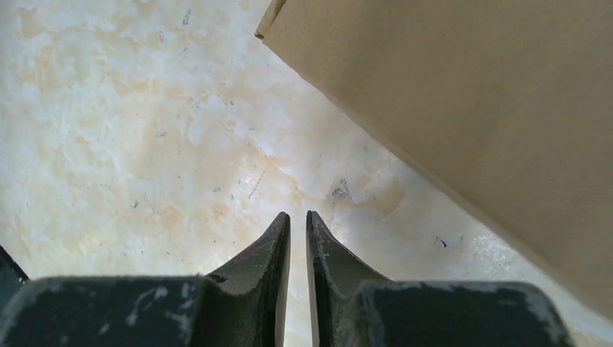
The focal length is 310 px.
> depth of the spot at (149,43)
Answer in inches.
8.8 in
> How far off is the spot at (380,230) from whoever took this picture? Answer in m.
0.168 m
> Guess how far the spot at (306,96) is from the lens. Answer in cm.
17.7 cm
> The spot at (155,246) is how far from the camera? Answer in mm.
242 mm
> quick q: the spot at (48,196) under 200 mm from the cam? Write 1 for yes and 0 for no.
0
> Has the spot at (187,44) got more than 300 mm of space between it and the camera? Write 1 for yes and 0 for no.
0
